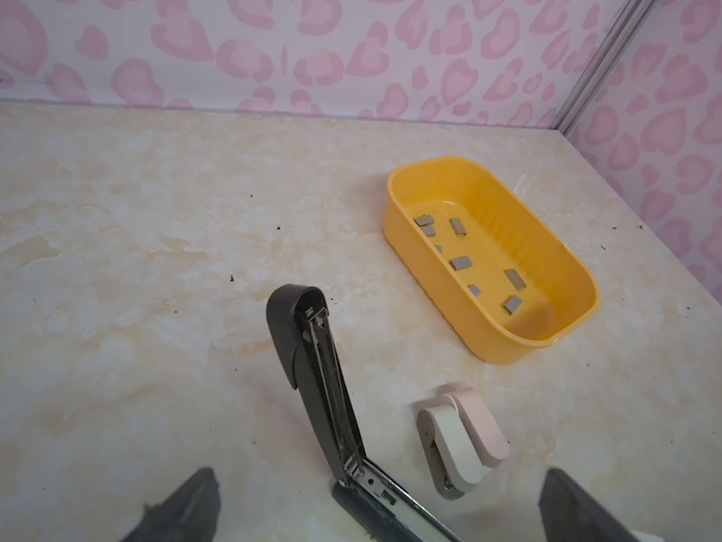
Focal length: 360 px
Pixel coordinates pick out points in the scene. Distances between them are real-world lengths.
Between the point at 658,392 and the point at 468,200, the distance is 31 cm.
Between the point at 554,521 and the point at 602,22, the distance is 83 cm.
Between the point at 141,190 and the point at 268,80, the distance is 25 cm.
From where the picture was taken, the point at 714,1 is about 55 cm away.
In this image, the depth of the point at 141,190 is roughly 40 cm.
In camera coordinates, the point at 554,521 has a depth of 8 cm.
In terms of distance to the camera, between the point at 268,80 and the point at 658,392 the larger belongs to the point at 268,80.
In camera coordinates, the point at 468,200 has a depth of 49 cm.
